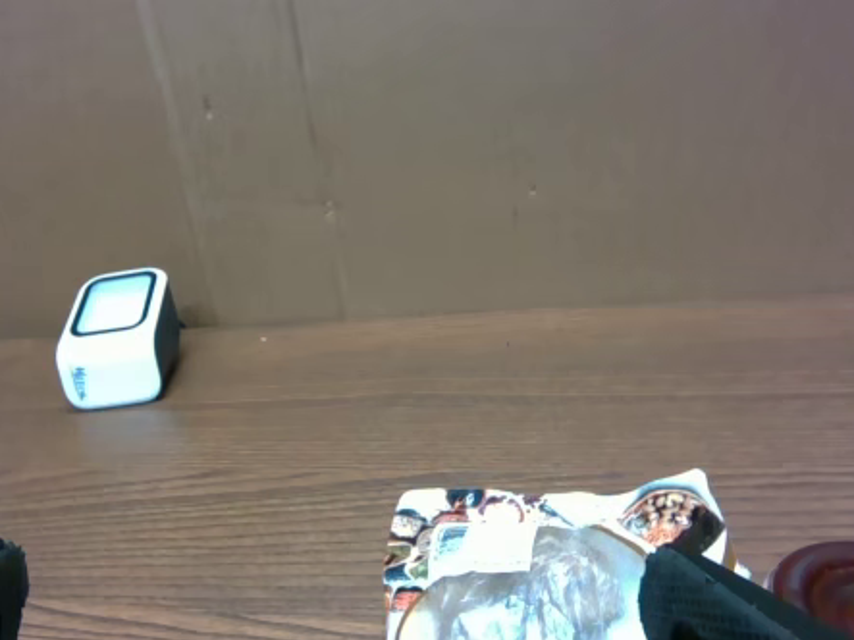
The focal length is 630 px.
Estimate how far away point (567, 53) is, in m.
0.509
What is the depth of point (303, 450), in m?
0.457
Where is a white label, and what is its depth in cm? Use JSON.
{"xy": [477, 548], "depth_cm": 27.7}
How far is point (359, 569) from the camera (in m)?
0.345
